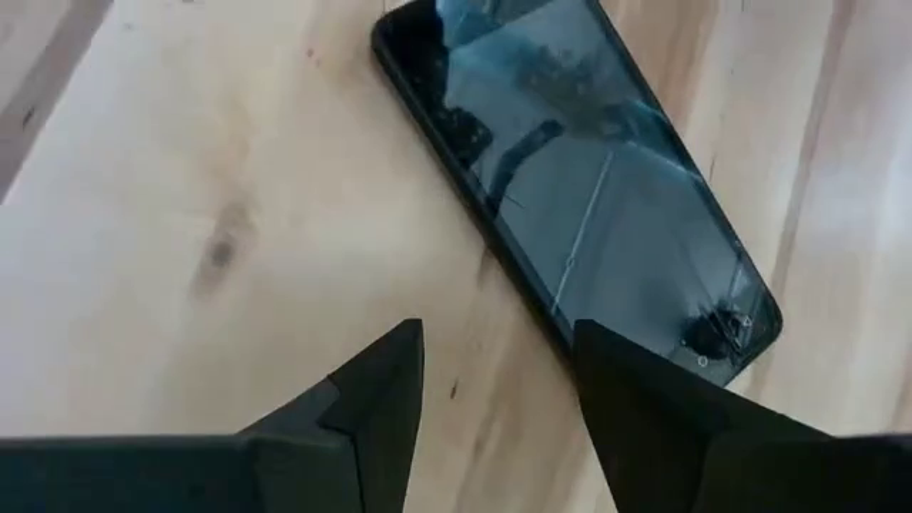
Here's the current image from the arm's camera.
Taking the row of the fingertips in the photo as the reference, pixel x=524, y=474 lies below it.
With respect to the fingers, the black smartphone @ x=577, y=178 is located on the right.
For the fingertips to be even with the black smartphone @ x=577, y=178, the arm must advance 2.3 inches.
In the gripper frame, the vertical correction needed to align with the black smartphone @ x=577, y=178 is 1.1 inches up.
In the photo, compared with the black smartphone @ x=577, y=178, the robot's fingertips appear lower.
